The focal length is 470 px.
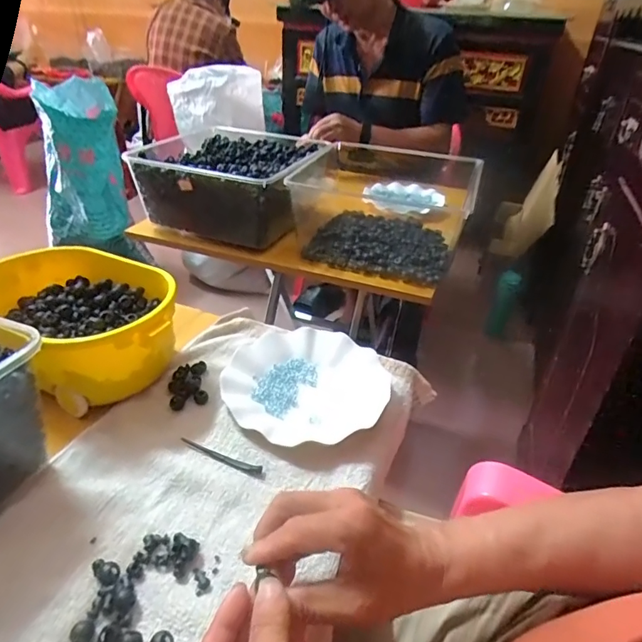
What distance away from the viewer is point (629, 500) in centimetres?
36.8

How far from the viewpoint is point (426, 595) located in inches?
12.63

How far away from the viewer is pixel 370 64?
4.340 feet

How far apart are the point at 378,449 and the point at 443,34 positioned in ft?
4.101

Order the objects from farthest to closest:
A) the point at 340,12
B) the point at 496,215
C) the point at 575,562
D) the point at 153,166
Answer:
the point at 496,215 → the point at 340,12 → the point at 153,166 → the point at 575,562

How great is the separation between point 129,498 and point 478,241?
158.1cm

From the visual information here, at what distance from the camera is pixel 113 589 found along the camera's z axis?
0.346m

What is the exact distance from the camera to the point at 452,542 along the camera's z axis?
352mm

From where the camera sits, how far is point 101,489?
1.368ft

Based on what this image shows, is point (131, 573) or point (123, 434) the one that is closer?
point (131, 573)

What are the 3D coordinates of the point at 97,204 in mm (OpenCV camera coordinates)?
(-704, -366, 1485)

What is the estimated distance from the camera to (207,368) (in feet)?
1.860

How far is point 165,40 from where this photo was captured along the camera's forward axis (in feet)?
6.076

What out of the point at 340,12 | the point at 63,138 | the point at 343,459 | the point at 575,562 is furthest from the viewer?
the point at 63,138

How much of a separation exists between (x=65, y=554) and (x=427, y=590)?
279mm

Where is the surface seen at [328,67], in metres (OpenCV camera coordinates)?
(0.023, -0.731, 1.359)

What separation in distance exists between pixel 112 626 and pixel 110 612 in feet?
0.038

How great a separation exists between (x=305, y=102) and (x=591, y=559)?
152.4 centimetres

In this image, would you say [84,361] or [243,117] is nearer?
[84,361]

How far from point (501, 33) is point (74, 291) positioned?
1.415m

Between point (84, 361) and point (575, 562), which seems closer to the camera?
point (575, 562)

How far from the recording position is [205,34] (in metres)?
1.764

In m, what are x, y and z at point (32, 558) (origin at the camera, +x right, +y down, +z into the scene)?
(-0.224, 0.184, 0.366)
